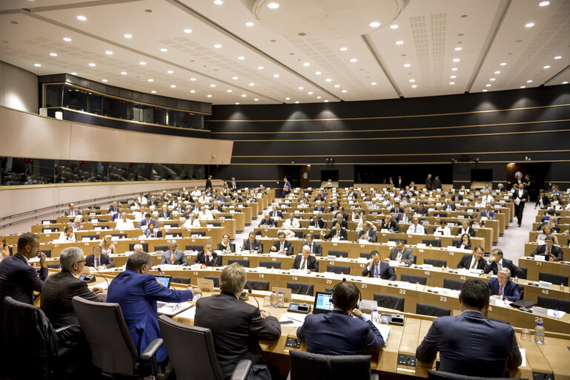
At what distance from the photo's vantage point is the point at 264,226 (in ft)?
40.6

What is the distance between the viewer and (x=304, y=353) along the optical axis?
2.35 m

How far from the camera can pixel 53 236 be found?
10844mm

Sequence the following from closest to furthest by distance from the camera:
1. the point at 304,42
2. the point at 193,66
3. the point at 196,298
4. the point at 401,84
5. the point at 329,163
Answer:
the point at 196,298 → the point at 304,42 → the point at 193,66 → the point at 401,84 → the point at 329,163

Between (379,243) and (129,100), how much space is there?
16.6 m

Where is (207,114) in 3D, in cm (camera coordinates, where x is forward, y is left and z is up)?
(2478, 495, 479)

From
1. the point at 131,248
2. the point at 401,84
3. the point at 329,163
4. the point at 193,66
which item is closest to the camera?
the point at 131,248

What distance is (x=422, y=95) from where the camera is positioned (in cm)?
2220

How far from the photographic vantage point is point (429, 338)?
2721 millimetres

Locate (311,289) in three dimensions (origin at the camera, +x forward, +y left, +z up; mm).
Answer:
(5801, -398, -1485)

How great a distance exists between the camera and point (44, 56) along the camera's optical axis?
14102 mm

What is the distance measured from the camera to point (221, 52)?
14.0 metres

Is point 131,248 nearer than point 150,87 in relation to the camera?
Yes

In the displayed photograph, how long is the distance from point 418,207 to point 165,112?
15.5m

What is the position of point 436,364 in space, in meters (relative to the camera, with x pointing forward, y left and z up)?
(2.90, -1.13, -1.30)

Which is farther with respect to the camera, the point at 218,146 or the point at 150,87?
the point at 218,146

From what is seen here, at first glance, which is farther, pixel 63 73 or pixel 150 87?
pixel 150 87

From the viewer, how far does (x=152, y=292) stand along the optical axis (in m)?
3.23

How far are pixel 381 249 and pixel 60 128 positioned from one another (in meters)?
14.0

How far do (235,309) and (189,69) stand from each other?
15.1m

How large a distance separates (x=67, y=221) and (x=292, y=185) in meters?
15.4

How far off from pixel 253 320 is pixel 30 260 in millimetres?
6752

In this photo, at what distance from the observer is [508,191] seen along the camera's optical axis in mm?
20984
